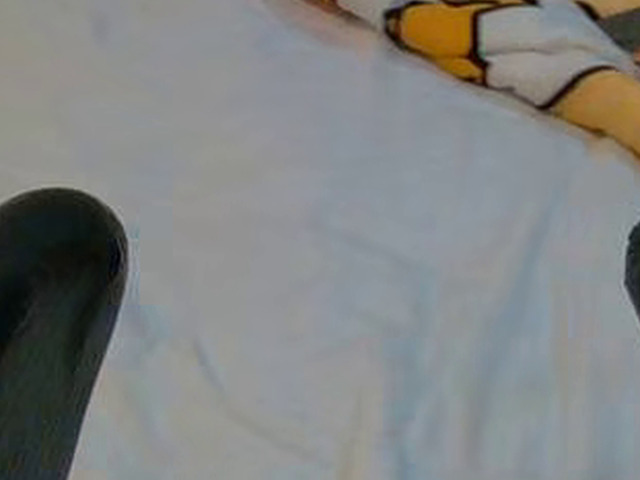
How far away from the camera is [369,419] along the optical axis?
32.8 cm

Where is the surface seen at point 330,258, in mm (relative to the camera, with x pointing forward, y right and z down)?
(391, 4, 8)

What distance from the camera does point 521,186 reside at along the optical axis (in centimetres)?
40.9

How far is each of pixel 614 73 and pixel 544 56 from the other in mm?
44

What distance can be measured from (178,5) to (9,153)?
0.602 feet

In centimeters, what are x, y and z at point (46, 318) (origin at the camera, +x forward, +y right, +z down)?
(7.9, -2.6, 0.7)

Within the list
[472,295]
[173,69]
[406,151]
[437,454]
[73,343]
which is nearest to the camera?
[73,343]

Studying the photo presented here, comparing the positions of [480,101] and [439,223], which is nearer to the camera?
[439,223]

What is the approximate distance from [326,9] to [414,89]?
12.1 cm

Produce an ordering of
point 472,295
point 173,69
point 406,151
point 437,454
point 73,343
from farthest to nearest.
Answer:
point 173,69 > point 406,151 > point 472,295 > point 437,454 > point 73,343

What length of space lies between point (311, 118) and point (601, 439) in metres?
0.242

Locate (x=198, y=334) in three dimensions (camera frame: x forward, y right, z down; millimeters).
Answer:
(366, -53, 41)

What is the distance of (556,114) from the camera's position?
44.4 cm

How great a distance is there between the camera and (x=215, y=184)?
441 millimetres

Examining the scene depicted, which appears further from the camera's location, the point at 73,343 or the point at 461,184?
the point at 461,184

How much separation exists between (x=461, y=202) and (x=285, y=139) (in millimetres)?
112

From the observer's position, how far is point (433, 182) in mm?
421

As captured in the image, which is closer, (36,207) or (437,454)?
(36,207)

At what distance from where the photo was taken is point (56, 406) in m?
0.085

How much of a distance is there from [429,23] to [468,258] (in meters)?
0.180

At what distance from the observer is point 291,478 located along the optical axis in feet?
1.028

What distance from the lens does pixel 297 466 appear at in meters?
0.317

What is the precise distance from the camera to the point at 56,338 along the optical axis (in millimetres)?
82
